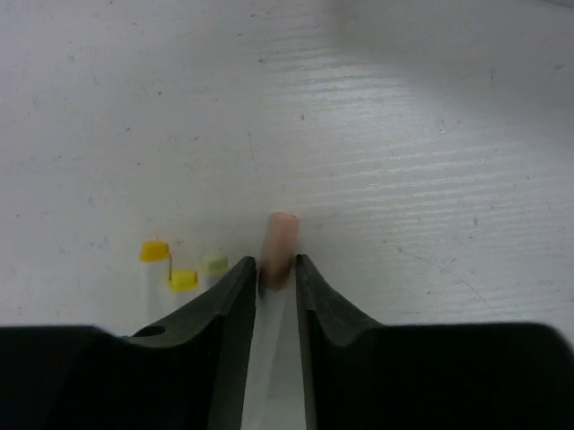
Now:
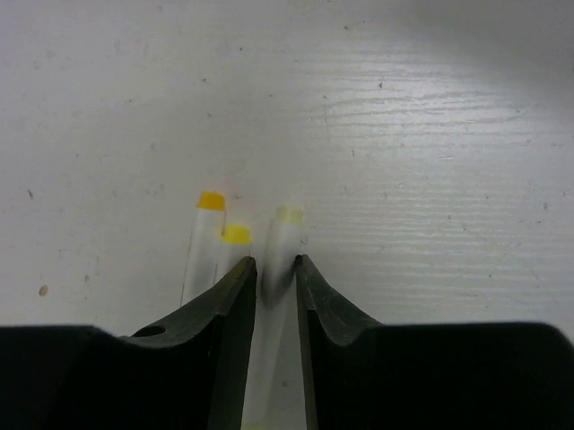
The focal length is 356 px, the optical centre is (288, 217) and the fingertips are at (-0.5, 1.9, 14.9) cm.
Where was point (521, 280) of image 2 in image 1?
[459, 295]
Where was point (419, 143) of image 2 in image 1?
[348, 171]
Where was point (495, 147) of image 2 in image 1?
[421, 169]
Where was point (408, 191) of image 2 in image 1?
[343, 218]
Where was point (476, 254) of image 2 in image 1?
[414, 274]
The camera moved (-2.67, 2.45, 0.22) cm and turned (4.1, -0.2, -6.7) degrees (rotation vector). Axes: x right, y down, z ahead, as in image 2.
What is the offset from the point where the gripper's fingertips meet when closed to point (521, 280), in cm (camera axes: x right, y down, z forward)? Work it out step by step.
Match in image 1: (459, 295)
Lens distortion: small
Without the rotation = (459, 295) rotated by (-4.1, 0.2, 6.7) degrees = (452, 342)
Disparity in x = 452 − 521 = -69 px
Pixels from centre = 452 − 288 = 164 px
Depth = (focal length × move right − pixels from centre × move ahead) / disparity = (356 × (-2.67) − 164 × 0.22) / (-69) = (-950.52 − 36.08) / (-69) = -986.6 / (-69) = 14.3 cm
Right of the camera ≈ 9.5 cm
Down from the camera ≈ 2.6 cm
From the fingertips = (right, down, depth) − fingertips = (9.5, 2.6, 14.3) − (-0.5, 1.9, 14.9) = (10.0, 0.7, -0.6) cm
Is that point where the fingertips would close? no
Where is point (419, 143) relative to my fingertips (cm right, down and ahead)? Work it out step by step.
Match in image 1: (348, 171)
Lens distortion: small
Without the rotation = (348, 171) rotated by (-4.1, 0.2, 6.7) degrees = (352, 204)
Disparity in x = 352 − 419 = -67 px
Pixels from centre = 352 − 288 = 64 px
Depth = (focal length × move right − pixels from centre × move ahead) / disparity = (356 × (-2.67) − 64 × 0.22) / (-67) = (-950.52 − 14.08) / (-67) = -964.6 / (-67) = 14.4 cm
Right of the camera = (x − centre x) × depth / focal length = (419 − 288) × 14.4 / 356 = 5.3 cm
Down from the camera = (y − centre y) × depth / focal length = (143 − 217) × 14.4 / 356 = -3.0 cm
From the fingertips = (right, down, depth) − fingertips = (5.3, -3.0, 14.4) − (-0.5, 1.9, 14.9) = (5.8, -4.9, -0.5) cm
Is that point where the fingertips would close? no
